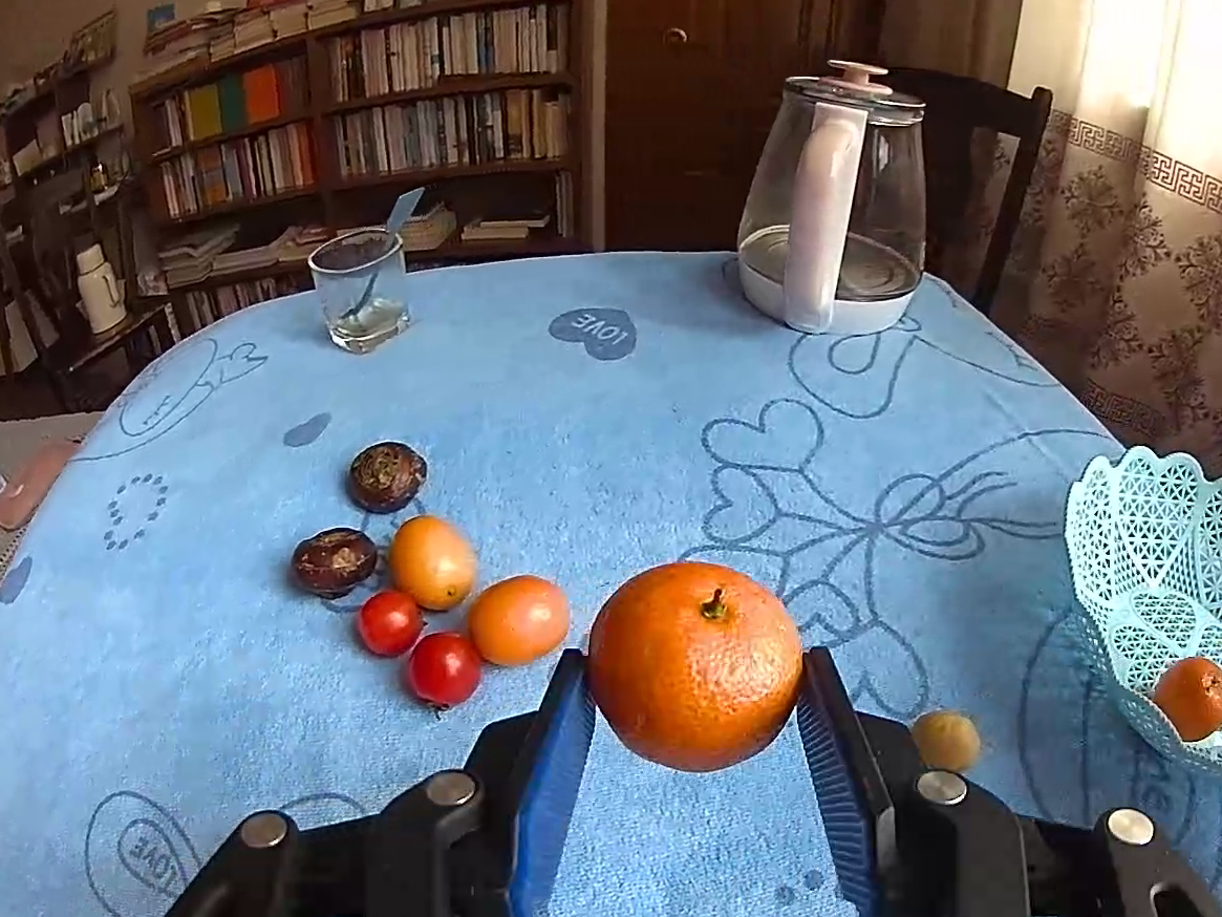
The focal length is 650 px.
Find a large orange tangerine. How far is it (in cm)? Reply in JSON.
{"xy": [694, 664], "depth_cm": 10.0}
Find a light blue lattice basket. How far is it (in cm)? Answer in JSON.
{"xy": [1217, 544], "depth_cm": 29.0}
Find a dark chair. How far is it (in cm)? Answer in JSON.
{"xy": [1013, 204], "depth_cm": 101.4}
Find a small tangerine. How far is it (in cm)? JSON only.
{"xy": [1191, 698], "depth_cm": 21.0}
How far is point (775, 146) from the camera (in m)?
0.436
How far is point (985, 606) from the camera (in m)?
0.283
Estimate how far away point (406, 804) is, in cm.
6.9
